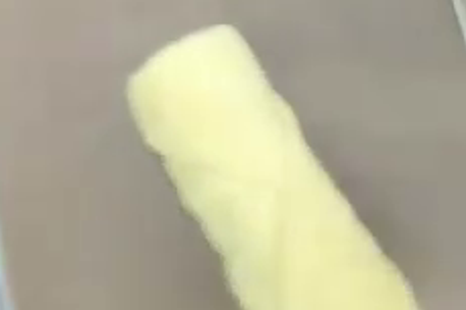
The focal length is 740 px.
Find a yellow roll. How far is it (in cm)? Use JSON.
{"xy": [328, 302], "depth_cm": 40.4}
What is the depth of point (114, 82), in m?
0.478
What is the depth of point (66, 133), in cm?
47.3
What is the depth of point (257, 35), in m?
0.487
